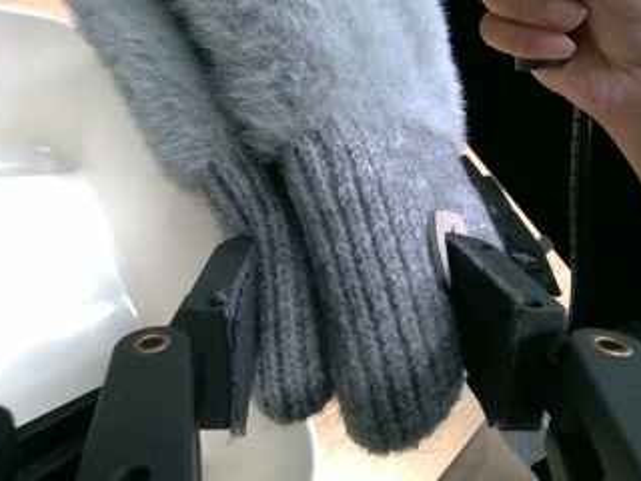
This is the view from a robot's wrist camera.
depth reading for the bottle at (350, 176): bottle not found
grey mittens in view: yes
